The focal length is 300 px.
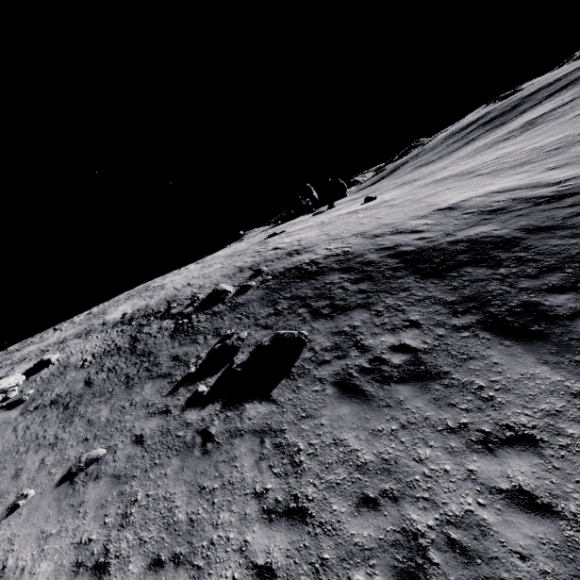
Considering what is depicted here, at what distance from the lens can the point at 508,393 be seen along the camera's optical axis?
19.6 feet

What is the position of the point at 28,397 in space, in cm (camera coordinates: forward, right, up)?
(1388, -1212, -500)

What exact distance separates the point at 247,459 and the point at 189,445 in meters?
2.05

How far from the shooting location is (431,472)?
5.22 m

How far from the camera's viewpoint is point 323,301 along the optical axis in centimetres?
1266

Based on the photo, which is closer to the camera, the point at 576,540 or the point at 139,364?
the point at 576,540

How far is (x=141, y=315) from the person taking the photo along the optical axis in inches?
798

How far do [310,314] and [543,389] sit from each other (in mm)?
7554

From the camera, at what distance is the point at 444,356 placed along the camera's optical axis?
7.48 metres

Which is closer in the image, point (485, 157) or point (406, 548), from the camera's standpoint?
point (406, 548)

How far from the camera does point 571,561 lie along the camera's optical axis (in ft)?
12.1

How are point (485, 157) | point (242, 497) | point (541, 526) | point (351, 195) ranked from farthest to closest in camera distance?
point (351, 195) > point (485, 157) > point (242, 497) > point (541, 526)

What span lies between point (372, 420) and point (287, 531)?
273cm

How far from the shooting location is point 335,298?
1250 centimetres

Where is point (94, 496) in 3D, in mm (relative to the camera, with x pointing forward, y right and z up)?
(7627, -4997, -5292)

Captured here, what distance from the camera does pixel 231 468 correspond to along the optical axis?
6984 millimetres

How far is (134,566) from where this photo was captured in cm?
572

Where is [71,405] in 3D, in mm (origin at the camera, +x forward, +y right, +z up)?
(12173, -8902, -4690)

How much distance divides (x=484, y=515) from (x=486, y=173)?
2463 cm

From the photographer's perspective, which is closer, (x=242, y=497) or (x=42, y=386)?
(x=242, y=497)

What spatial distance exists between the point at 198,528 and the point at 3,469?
857 centimetres

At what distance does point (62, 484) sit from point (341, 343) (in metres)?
8.93

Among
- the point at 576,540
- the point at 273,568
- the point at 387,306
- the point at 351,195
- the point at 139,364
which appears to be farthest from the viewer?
the point at 351,195
